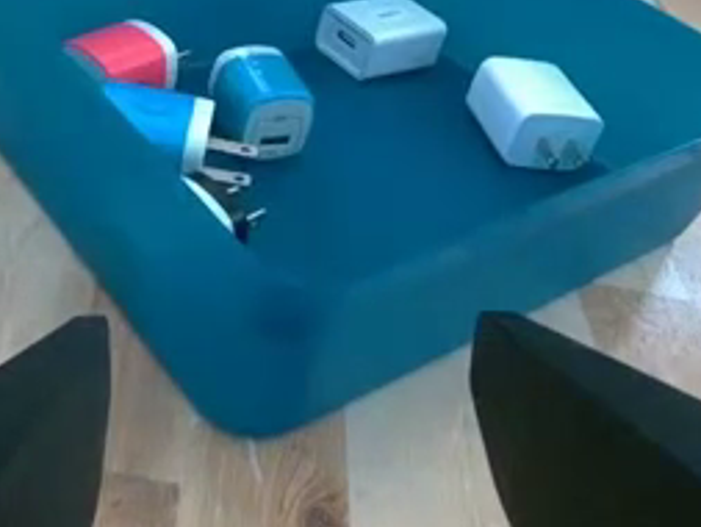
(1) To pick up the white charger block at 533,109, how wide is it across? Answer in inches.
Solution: 2.0 inches
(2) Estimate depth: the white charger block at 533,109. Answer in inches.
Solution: 14.2 inches
